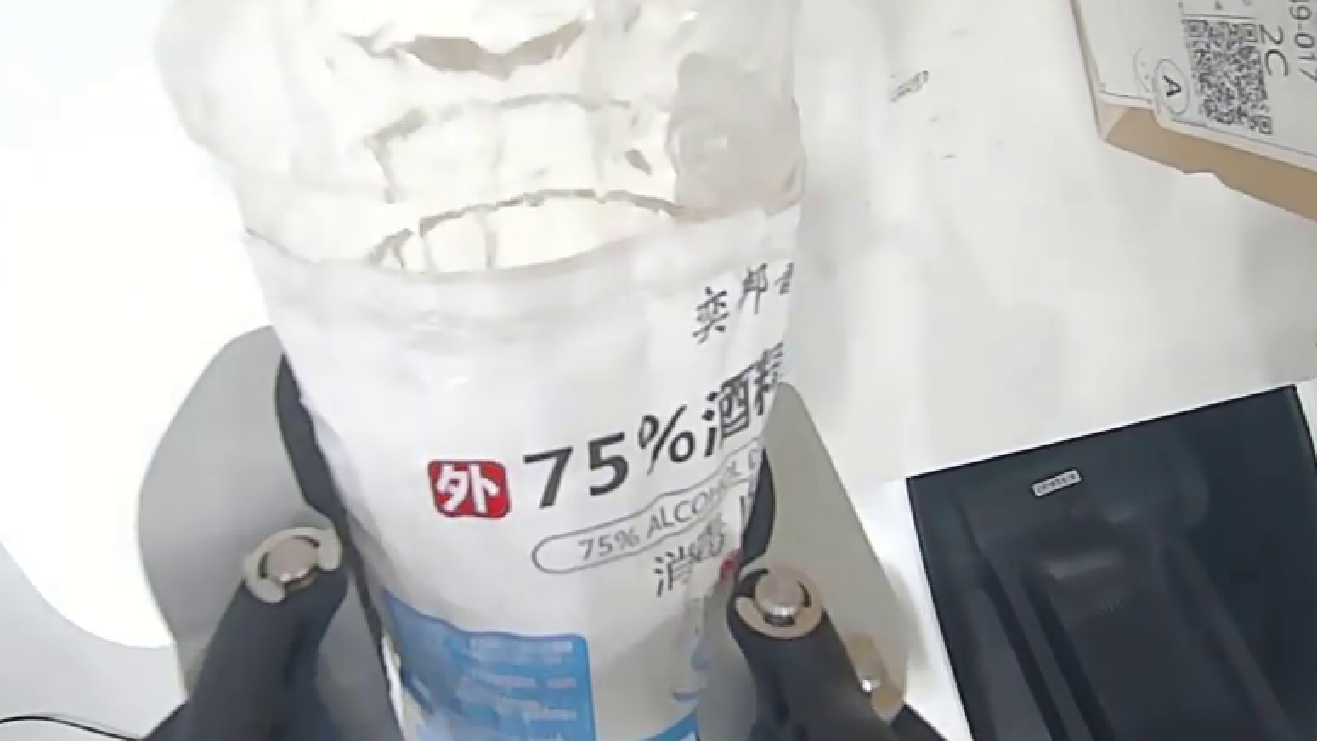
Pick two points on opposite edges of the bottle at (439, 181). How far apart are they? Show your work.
Actual size: about 5.1 cm
Opposite edges: (230, 181), (801, 181)
Apparent size = 801 - 230 = 571 px
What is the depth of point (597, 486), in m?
0.081
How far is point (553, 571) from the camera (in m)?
0.086
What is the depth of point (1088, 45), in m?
0.240
